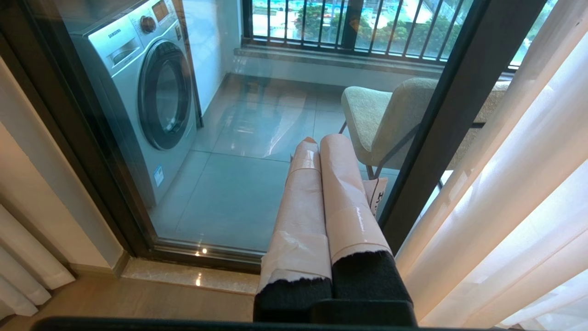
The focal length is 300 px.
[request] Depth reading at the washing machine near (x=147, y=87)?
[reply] 73.6 centimeters
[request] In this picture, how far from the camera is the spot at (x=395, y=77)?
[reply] 64.9 centimeters
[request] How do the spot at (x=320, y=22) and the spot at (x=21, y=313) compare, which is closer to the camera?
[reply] the spot at (x=320, y=22)
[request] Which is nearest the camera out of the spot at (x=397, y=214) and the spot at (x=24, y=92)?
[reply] the spot at (x=24, y=92)
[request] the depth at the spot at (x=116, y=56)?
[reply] 68.0 centimeters
